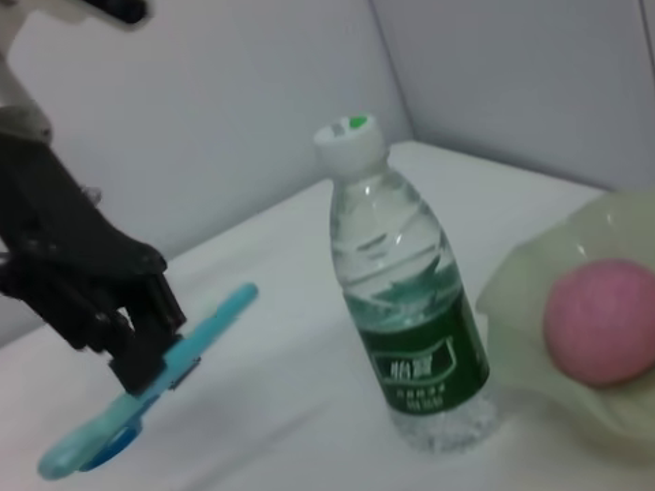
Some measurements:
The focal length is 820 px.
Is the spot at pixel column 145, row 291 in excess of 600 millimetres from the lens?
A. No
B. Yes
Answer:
A
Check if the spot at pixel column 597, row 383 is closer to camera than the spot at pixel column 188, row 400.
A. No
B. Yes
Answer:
B
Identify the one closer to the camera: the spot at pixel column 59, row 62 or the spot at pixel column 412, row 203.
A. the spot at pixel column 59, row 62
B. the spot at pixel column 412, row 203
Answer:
B
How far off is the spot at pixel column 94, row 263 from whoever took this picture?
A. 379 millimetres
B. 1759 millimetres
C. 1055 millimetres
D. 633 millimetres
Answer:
A
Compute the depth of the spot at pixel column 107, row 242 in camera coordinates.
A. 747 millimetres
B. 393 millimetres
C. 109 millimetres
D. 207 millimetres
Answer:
B
